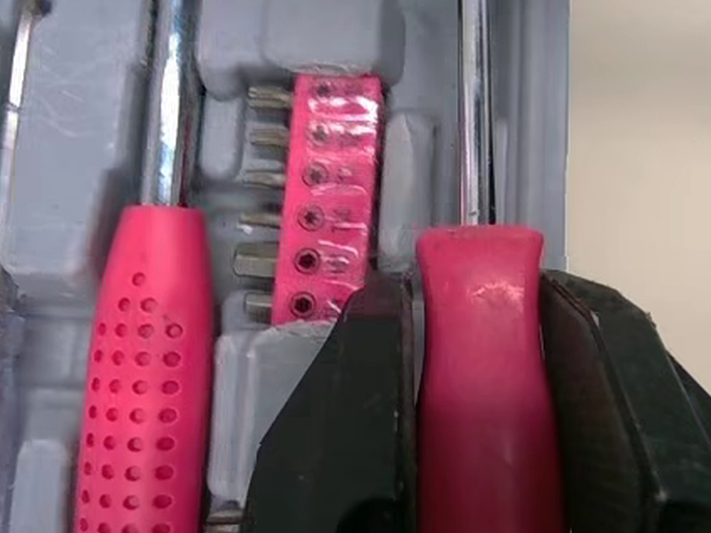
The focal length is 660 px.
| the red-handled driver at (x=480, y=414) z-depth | 3 in |
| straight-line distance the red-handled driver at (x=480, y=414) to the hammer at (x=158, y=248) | 3 in |
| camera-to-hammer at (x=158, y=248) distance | 5 in |
